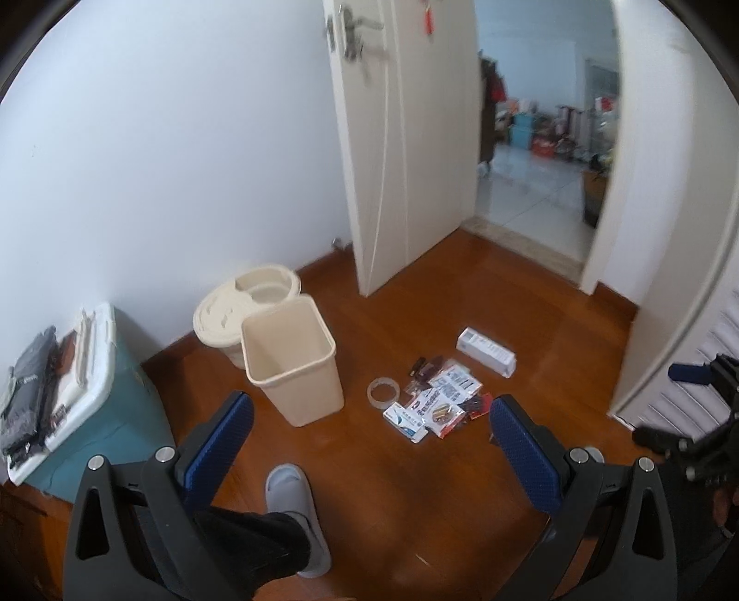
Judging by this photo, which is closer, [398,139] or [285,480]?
[285,480]

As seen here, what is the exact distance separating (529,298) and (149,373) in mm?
1570

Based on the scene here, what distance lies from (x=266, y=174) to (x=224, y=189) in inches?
6.19

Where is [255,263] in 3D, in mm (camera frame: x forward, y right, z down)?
(1020, -431, -182)

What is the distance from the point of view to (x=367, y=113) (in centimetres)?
70.6

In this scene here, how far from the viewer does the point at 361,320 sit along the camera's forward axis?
1.034 meters

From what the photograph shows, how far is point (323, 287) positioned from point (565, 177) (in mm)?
3119

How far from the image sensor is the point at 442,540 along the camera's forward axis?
1.593ft

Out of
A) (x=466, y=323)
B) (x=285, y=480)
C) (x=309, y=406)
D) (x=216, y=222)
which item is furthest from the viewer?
(x=466, y=323)

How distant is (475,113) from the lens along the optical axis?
3.774ft

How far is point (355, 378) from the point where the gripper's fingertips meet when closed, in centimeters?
74.4

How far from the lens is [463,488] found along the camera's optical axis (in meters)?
0.576

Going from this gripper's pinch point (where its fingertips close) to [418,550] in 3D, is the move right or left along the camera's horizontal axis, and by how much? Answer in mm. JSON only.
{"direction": "right", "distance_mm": 117}

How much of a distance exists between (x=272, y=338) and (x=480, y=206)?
1.600 meters

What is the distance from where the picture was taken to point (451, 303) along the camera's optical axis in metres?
1.060

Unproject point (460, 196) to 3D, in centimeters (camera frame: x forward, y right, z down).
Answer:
(137.8, 49.4, -61.5)

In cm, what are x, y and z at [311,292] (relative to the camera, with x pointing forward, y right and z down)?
(117.5, -23.6, -7.9)

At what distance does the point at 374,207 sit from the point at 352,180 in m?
0.153

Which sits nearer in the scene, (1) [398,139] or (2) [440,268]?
(1) [398,139]

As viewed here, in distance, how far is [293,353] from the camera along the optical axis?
0.848m

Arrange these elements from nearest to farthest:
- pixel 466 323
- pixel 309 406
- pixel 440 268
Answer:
pixel 309 406 < pixel 466 323 < pixel 440 268

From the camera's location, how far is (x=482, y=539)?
0.467m

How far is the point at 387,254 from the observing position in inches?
43.53

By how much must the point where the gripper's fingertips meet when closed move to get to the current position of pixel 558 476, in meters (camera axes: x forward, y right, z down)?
(-0.071, 0.056, 0.014)

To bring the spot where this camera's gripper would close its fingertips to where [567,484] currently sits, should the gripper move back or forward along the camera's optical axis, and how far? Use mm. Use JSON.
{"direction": "back", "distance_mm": 74}

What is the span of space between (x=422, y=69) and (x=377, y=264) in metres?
0.802

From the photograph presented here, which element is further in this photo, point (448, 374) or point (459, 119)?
point (459, 119)
